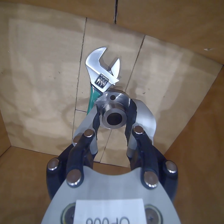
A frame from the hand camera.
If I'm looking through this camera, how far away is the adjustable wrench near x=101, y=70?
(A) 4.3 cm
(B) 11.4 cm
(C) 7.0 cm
B
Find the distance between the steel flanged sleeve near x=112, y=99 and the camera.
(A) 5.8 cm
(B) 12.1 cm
B
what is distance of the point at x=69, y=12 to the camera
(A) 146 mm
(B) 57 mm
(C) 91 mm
C
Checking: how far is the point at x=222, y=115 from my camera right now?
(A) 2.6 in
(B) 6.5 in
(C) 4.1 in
C
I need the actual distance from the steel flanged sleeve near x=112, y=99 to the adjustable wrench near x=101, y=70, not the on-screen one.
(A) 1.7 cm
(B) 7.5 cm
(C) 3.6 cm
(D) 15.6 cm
C
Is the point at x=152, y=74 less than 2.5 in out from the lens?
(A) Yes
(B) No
B
